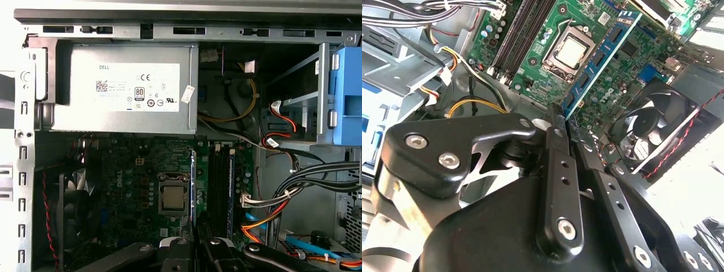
Q: For this image, determine the depth of the spot at x=50, y=137.
A: 0.107 m
B: 0.217 m
A: B
Q: What depth does the camera see the darker memory stick at x=231, y=187 at?
A: 0.873 m
B: 1.434 m
C: 0.323 m
D: 0.531 m
A: C
Q: Estimate the camera's range to the silver power supply at x=122, y=87.
A: 0.200 m
B: 0.319 m
C: 0.078 m
D: 0.125 m
A: A
Q: how far the silver power supply at x=122, y=87 from the spot at x=331, y=145
A: 0.373 m
B: 0.191 m
C: 0.098 m
D: 0.728 m
A: B
Q: The CPU socket at x=172, y=196: more than 0.48 m from the lens or not?
A: Yes
B: No
A: B
